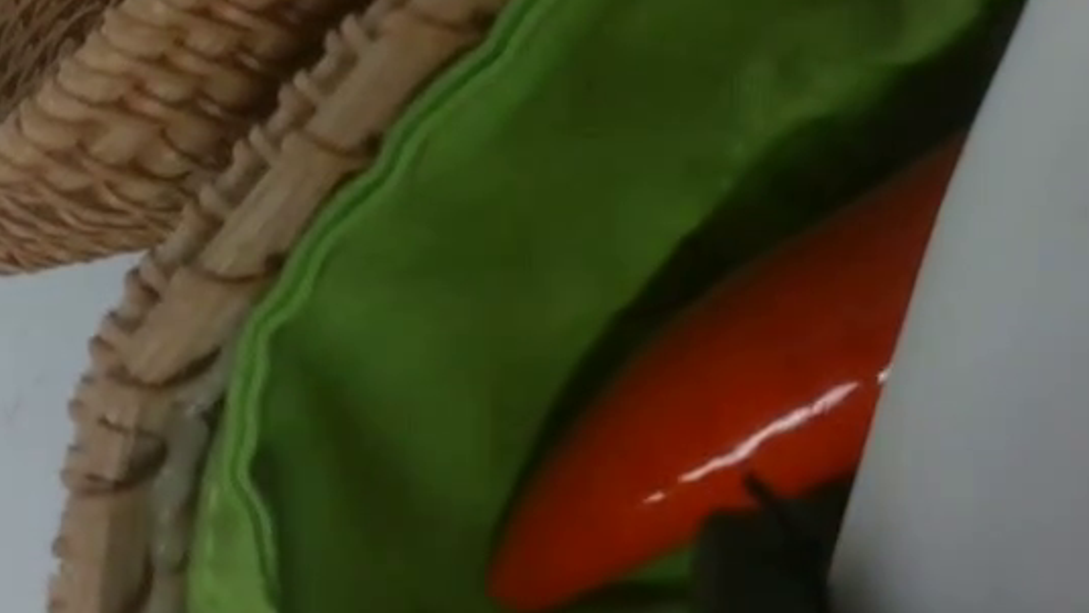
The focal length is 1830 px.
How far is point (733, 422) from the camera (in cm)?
21.5
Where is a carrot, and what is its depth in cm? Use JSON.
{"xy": [737, 404], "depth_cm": 21.5}
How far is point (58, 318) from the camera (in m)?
0.354
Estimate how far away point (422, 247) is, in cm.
18.7
